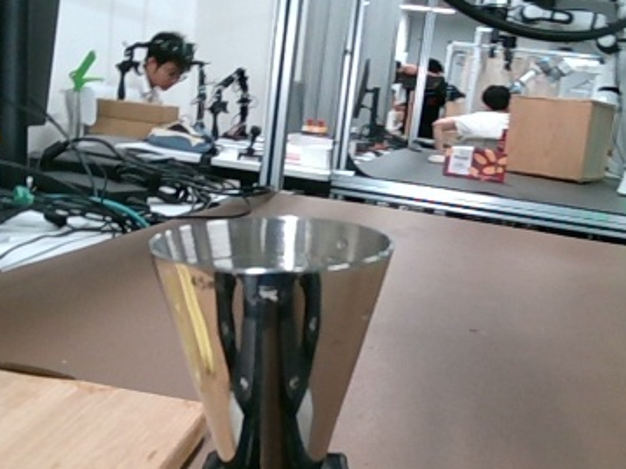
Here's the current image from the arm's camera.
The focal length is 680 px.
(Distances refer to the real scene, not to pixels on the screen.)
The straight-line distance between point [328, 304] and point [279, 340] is 10 millimetres.
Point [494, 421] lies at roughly 447 millimetres from the camera.
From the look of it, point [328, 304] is 109 millimetres from the camera.
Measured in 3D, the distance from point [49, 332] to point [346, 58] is 1755 millimetres.
